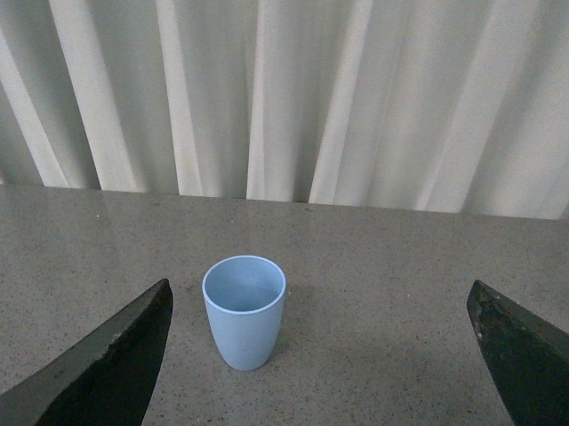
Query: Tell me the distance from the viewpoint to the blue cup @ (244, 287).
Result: 38.6 centimeters
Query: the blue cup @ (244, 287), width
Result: 6.7 centimeters
